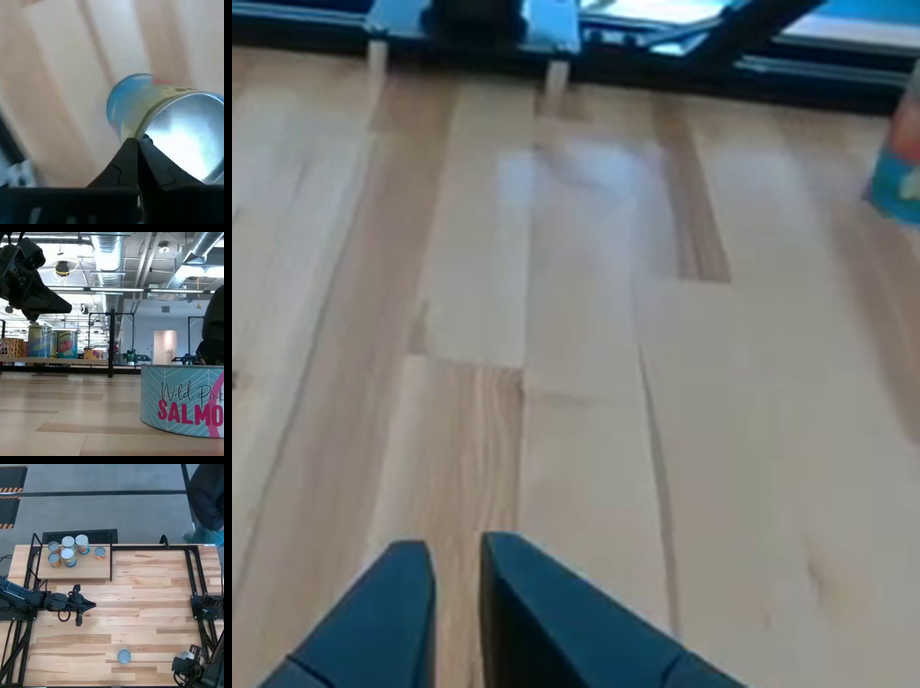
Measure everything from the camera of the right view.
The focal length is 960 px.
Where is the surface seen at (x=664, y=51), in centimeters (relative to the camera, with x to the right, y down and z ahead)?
(4.8, -17.3, 60.7)

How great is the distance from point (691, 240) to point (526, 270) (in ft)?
0.28

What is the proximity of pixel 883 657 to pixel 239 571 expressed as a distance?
7.13 inches

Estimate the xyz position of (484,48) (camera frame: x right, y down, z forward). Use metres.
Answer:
(-0.056, -0.173, 0.575)

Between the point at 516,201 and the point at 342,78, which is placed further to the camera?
the point at 342,78

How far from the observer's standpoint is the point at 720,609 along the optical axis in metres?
0.28

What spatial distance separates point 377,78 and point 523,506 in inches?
13.84

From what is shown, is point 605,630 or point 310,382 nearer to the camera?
point 605,630

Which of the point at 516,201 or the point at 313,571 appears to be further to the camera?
the point at 516,201

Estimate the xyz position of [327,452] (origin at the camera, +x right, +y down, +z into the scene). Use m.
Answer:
(-0.081, 0.035, 0.302)

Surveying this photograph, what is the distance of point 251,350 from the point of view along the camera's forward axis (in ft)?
1.11

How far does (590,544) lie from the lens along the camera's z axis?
295 mm

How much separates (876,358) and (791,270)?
6.5 cm

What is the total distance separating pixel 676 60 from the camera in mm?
607

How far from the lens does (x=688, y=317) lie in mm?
409

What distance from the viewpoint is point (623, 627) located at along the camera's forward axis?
0.08 meters

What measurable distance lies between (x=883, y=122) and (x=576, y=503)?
1.323ft

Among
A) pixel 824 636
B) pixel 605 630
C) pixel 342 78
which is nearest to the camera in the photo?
pixel 605 630

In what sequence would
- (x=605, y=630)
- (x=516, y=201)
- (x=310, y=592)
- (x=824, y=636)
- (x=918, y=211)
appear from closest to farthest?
(x=605, y=630)
(x=310, y=592)
(x=824, y=636)
(x=516, y=201)
(x=918, y=211)

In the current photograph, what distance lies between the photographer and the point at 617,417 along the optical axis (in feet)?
1.14

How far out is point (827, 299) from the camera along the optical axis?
1.442 ft

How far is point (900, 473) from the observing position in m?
0.35

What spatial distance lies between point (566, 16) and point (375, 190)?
227mm
